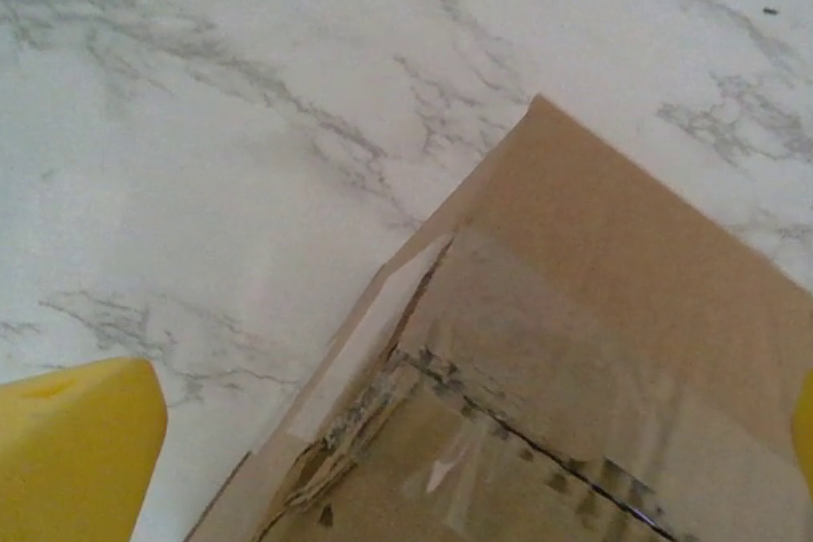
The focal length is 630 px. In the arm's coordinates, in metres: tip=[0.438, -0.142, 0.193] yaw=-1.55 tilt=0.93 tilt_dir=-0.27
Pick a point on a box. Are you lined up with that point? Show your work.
Box: at (550, 400)
Going straight down, the gripper lands at: (452, 400)
Gap right in the image ≈ 0.020 m
Gap up in the image ≈ 0.001 m
Image right, in the arm's axes = (cos(yaw), sin(yaw)) = (cos(-1.55), sin(-1.55)) = (0.021, -1.000)
Image up, in the arm's axes = (-sin(yaw), cos(yaw)) = (1.000, 0.021)
Move = gap right * image right + gap up * image up = 0.020 * (0.021, -1.000) + 0.001 * (1.000, 0.021) = (0.001, -0.020) m
New position = tip + move = (0.438, -0.142) + (0.001, -0.020) = (0.439, -0.162) m
Distance to move = sqrt(0.001^2 + (-0.020)^2) = 0.02002 m
Lined up (within 0.02 m)? 0.02002 >= 0.02, so no
